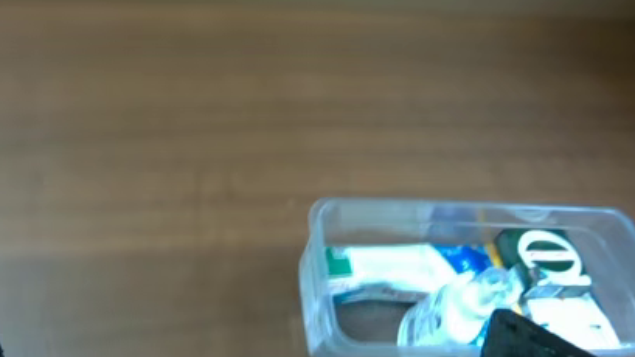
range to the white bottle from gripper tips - 351 mm.
